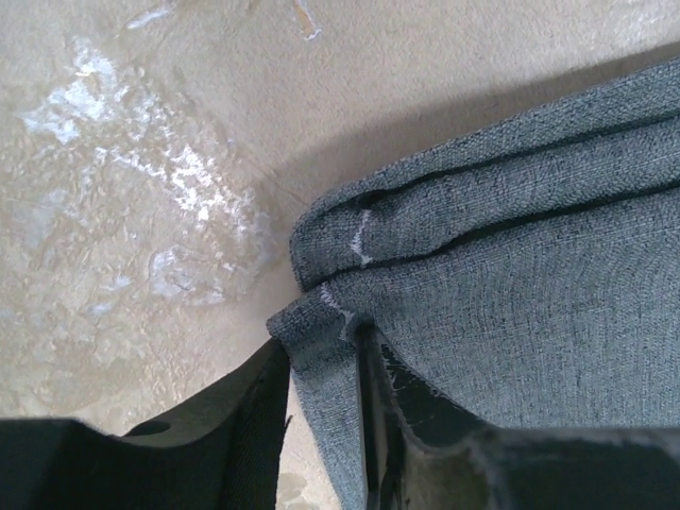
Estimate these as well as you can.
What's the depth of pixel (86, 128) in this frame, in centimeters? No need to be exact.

Approx. 12 cm

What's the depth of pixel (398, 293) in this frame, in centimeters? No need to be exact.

Approx. 14 cm

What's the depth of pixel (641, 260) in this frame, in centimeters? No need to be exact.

Approx. 13 cm

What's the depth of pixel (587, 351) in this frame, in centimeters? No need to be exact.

Approx. 16 cm

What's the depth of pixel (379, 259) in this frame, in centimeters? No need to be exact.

Approx. 14 cm

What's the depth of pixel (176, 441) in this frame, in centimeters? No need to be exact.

Approx. 6 cm

